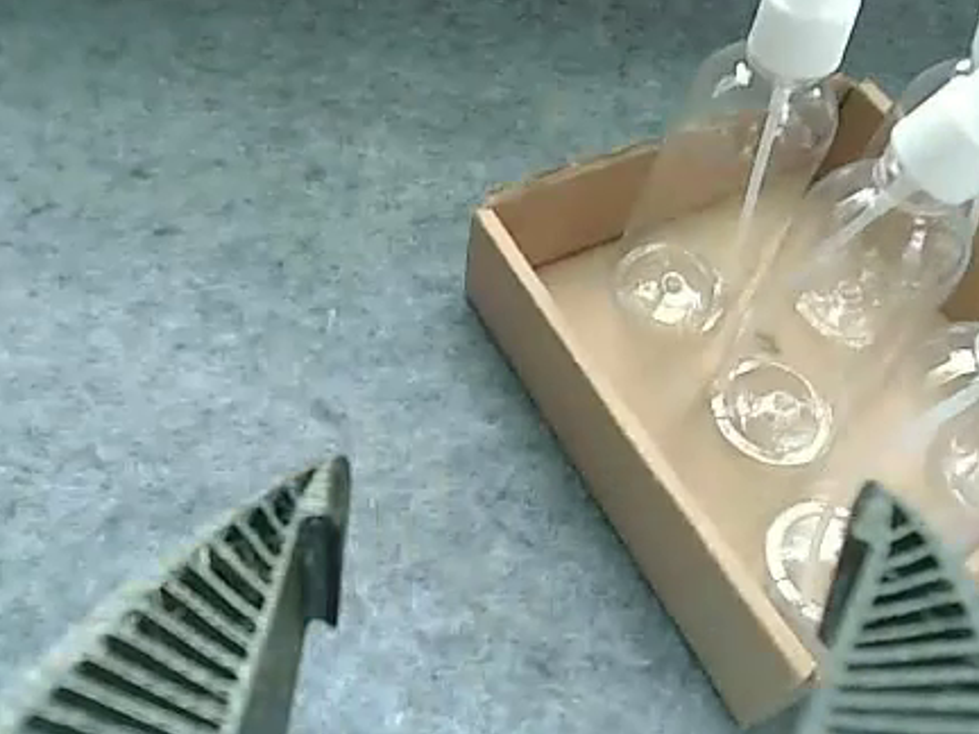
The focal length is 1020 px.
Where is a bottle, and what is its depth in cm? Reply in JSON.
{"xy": [753, 137], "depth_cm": 26.9}
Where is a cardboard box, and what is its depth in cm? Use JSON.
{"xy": [545, 232], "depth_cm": 32.9}
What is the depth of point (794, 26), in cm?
24.2
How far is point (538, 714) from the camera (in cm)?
25.7
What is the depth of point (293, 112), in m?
0.378
